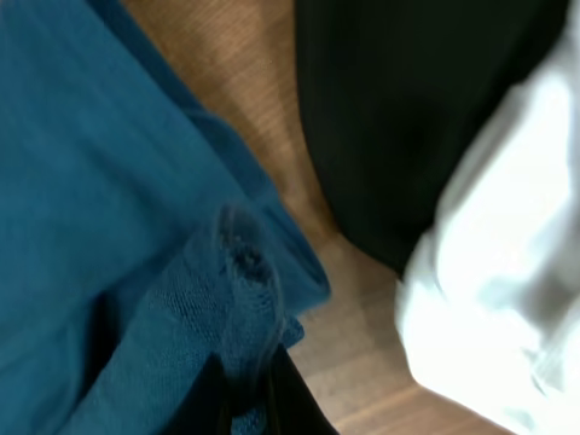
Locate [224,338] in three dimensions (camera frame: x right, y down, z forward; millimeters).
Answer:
(-15, 27, 85)

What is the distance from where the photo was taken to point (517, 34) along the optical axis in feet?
0.379

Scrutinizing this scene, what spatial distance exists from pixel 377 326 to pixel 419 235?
0.058 m

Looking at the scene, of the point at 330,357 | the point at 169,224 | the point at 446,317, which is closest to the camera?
the point at 446,317

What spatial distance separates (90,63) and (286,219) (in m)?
0.103

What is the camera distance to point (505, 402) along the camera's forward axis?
0.541 ft

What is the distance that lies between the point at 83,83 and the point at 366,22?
11.1 centimetres

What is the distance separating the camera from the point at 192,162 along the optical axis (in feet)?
0.522

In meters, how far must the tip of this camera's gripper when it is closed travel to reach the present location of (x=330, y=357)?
0.104

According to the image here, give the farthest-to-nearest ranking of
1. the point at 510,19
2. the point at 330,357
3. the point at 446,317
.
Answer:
1. the point at 330,357
2. the point at 446,317
3. the point at 510,19

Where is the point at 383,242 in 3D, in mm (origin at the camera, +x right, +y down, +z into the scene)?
(36, 10, 158)

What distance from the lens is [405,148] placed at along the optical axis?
5.41 inches

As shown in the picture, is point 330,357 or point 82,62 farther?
point 330,357

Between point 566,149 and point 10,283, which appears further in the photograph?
point 10,283

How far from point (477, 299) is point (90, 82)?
0.540 ft

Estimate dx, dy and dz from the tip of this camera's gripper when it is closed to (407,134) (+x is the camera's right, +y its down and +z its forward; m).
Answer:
(0.048, -0.062, 0.041)

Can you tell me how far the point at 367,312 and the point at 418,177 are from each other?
2.91 inches

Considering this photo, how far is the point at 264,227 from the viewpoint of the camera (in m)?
0.168

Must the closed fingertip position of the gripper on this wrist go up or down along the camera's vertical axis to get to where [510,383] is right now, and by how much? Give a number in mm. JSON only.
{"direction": "down", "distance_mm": 29}

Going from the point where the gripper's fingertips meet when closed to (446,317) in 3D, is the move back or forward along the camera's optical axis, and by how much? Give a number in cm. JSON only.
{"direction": "forward", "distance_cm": 5.1}

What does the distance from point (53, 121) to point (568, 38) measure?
0.186 m

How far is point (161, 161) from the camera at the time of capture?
0.158m

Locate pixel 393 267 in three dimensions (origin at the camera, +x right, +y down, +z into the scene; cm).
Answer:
(4.1, 2.0, 16.2)

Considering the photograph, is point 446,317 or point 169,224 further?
point 169,224

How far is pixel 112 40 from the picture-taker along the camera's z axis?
144mm

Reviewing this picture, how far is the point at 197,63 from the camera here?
0.573 feet

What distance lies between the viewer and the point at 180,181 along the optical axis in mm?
161
